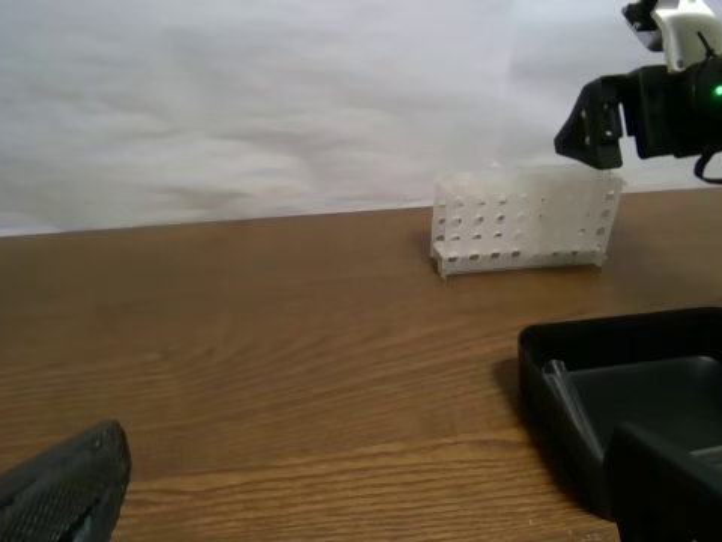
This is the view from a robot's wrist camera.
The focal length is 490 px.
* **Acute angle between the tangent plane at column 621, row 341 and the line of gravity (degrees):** 8
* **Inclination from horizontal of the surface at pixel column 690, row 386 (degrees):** 1
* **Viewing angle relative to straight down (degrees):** 60
